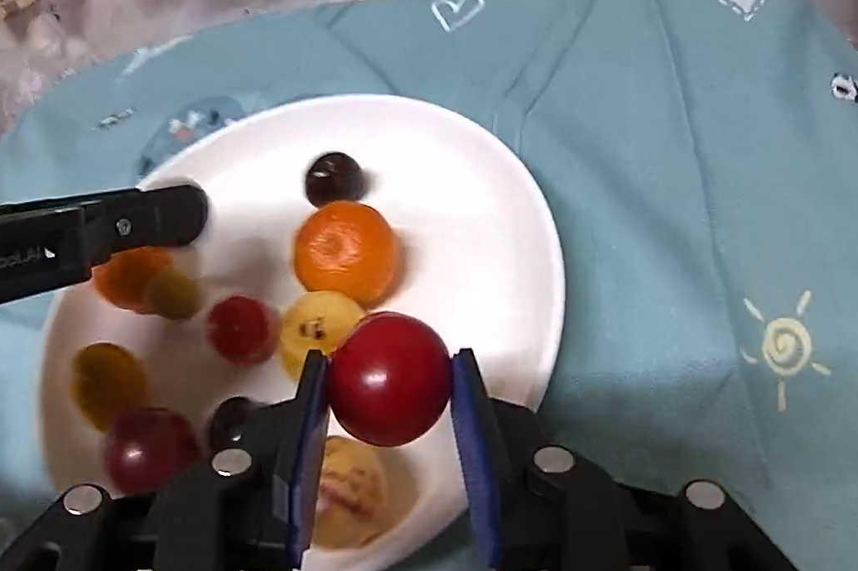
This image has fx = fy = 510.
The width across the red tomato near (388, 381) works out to 2.8 cm.
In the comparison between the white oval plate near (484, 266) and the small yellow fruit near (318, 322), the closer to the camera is the small yellow fruit.
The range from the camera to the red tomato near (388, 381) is 10.9 cm.
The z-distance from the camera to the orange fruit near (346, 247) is 20.0 cm.
